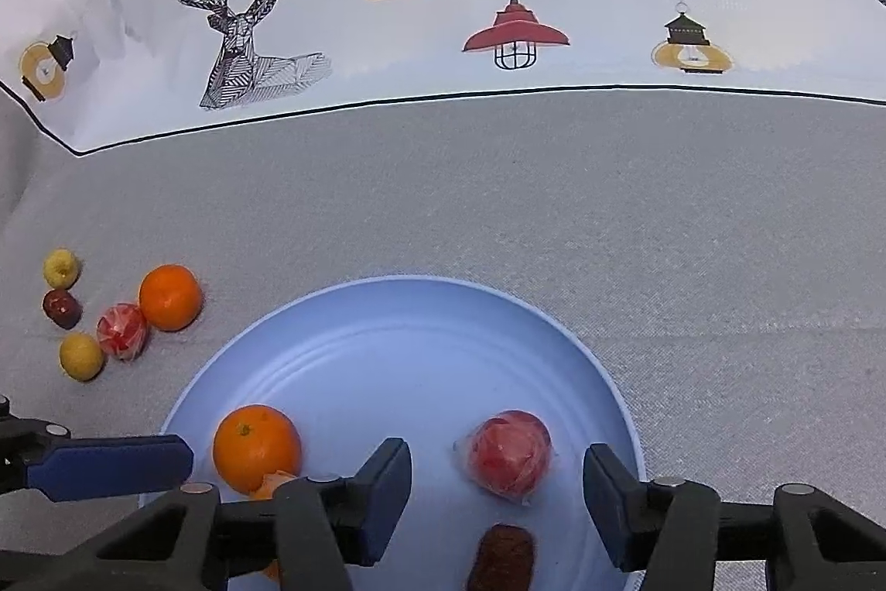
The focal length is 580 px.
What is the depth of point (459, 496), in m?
0.22
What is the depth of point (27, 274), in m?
0.33
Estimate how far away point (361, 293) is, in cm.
26.0
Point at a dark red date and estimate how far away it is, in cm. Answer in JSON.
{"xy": [499, 568], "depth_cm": 18.7}
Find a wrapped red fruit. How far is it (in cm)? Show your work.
Position in the image: (510, 453)
Edges: (482, 488), (534, 416)
Apparent size = √((534 − 482)² + (488 − 416)²) = 89 px
True size ≈ 3.3 cm
Distance from the camera = focal length × true size / apparent size = 580 × 3.3 / 89 = 21.5 cm
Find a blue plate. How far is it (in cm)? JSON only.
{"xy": [388, 335], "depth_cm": 26.3}
